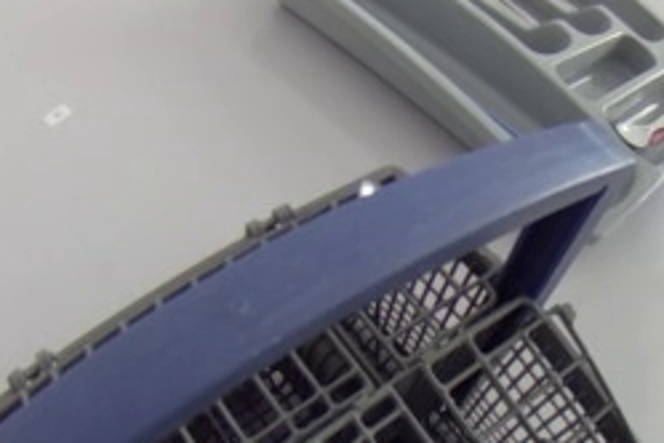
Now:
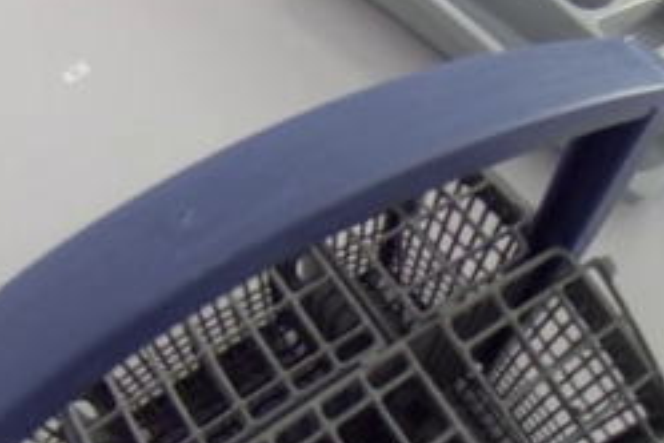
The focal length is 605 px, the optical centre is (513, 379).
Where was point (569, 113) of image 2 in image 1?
[538, 201]
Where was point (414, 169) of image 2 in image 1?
[418, 261]
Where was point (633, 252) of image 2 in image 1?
[594, 286]
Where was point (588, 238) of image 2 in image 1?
[550, 287]
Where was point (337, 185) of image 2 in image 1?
[360, 278]
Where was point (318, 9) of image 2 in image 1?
[290, 54]
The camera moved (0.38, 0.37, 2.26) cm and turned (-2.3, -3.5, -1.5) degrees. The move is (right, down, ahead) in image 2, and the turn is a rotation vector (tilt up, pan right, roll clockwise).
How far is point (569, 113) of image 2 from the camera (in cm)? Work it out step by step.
In image 1: (538, 201)
Lens distortion: too large to triangulate
Depth by eye ≈ 9.2 cm
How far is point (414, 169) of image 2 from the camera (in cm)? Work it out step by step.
In image 1: (418, 261)
Lens distortion: too large to triangulate
Depth by eye ≈ 7.5 cm
